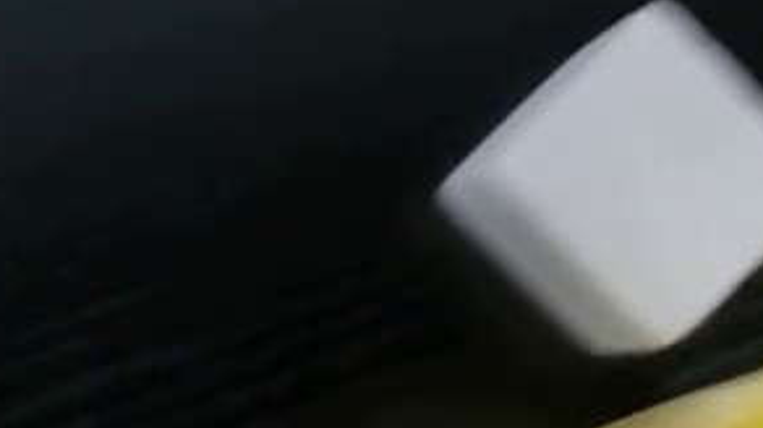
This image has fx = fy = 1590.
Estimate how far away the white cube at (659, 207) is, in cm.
22.8
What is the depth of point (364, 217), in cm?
25.4
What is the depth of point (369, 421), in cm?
25.1
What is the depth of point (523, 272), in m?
0.249
